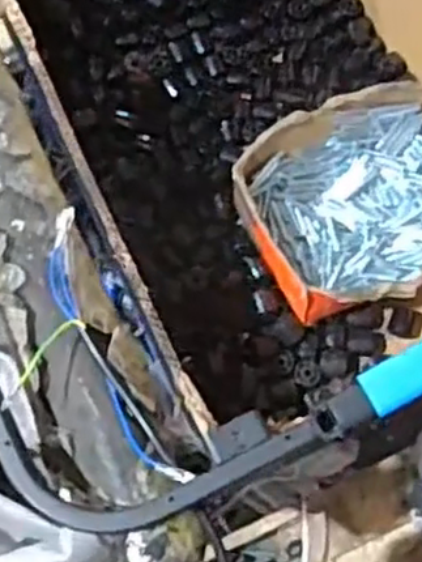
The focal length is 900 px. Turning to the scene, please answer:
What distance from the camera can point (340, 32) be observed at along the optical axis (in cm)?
84.3

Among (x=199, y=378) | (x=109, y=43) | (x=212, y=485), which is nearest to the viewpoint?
(x=212, y=485)

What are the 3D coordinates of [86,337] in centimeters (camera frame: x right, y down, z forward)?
(-8.2, 3.7, 59.6)

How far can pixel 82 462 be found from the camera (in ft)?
1.924

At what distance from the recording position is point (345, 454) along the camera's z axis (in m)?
1.276

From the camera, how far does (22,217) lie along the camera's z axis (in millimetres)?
626

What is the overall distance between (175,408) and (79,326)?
0.085 metres

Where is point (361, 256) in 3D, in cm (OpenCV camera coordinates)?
(12.5, -2.0, 74.4)

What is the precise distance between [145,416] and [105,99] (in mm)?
342

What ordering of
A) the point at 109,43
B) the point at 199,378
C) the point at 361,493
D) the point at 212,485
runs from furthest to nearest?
the point at 361,493, the point at 109,43, the point at 199,378, the point at 212,485

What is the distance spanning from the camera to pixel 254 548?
883mm

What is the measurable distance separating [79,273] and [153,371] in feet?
0.278

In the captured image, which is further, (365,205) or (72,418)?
(365,205)

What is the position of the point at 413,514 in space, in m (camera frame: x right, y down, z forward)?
(0.199, 0.229, 0.882)

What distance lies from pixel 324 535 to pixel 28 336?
1.399 feet

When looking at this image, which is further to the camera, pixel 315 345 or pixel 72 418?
pixel 315 345

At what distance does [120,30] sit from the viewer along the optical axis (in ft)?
2.684

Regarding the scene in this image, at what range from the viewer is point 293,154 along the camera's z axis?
2.518 ft

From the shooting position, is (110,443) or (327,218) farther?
(327,218)

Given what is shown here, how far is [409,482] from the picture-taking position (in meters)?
0.871

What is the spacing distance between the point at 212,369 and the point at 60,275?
0.160 metres

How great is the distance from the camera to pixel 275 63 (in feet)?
2.756

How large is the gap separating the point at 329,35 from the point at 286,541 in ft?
1.610
